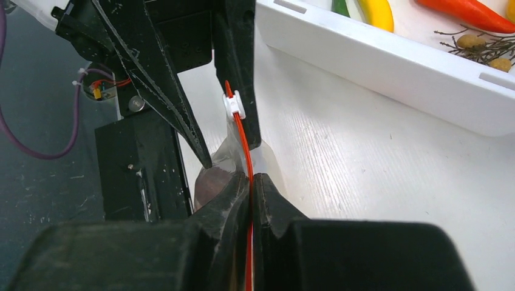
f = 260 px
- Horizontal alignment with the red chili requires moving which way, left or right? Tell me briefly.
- Should be right.
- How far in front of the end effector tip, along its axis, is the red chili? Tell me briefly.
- 28.0 centimetres in the pointing direction.
